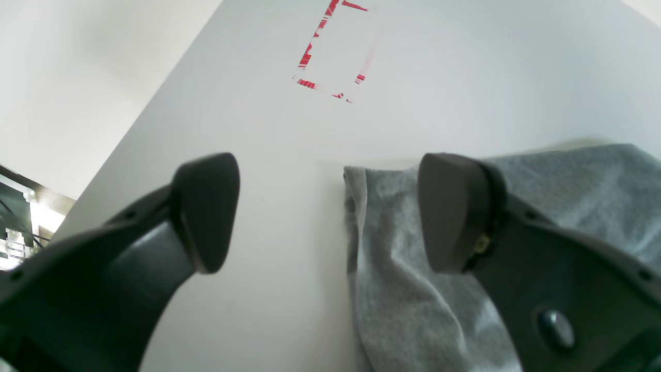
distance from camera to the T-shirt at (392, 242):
267 mm
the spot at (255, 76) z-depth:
344 mm
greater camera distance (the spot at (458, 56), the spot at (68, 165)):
the spot at (68, 165)
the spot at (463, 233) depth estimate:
75 mm
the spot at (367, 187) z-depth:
292 mm
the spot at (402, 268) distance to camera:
256 mm
